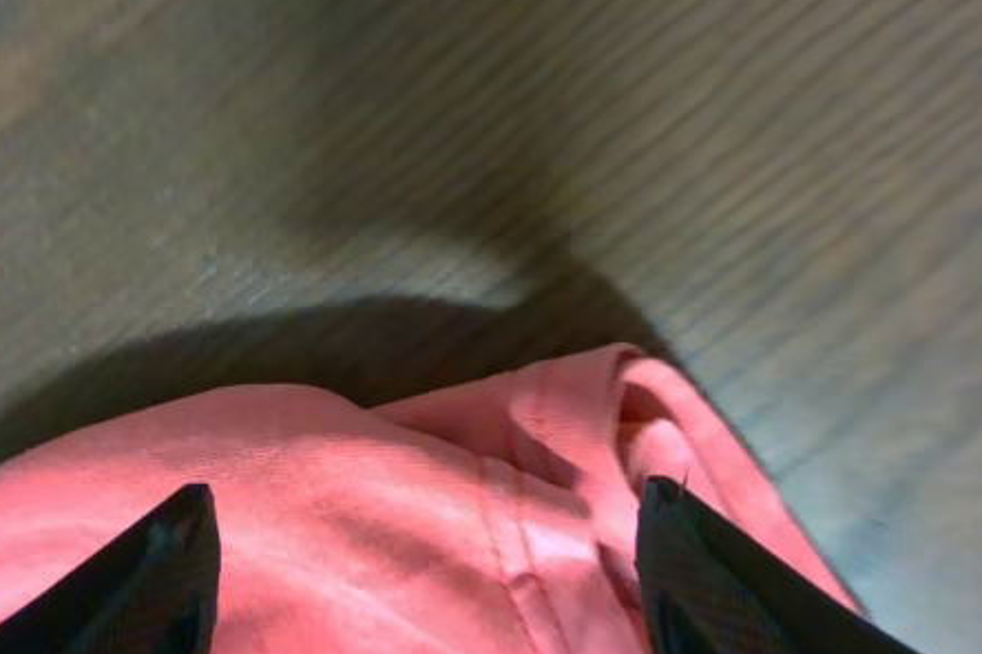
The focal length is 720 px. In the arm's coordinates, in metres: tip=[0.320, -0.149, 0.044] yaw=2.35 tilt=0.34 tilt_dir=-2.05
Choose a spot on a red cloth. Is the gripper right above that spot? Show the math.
Red cloth: at (425, 515)
Spot straight below the gripper: (450, 425)
Gap right in the picture ≈ -0.004 m
Gap up in the picture ≈ -0.017 m
Picture right, in the arm's axes = (cos(yaw), sin(yaw)) = (cos(2.35), sin(2.35)) = (-0.703, 0.711)
Picture up, in the arm's axes = (-sin(yaw), cos(yaw)) = (-0.711, -0.703)
Move = gap right * picture right + gap up * picture up = -0.004 * (-0.703, 0.711) + (-0.017) * (-0.711, -0.703) = (0.015, 0.009) m
New position = tip + move = (0.320, -0.149) + (0.015, 0.009) = (0.335, -0.140) m
Distance to move = sqrt(0.015^2 + 0.009^2) = 0.017 m
Lined up (within 0.02 m)? 0.017 < 0.02, so yes
